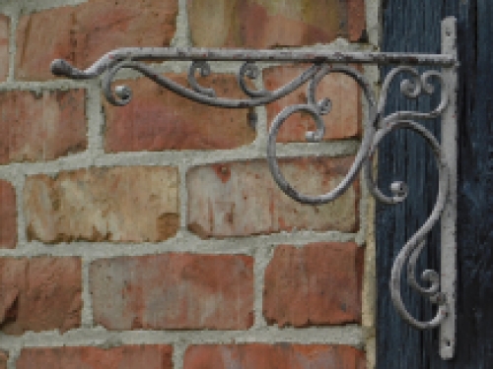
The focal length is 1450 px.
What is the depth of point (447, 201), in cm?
188.4
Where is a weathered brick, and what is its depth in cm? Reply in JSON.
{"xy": [265, 201], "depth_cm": 204.1}
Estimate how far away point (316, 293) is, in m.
2.02
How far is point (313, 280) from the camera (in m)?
2.02
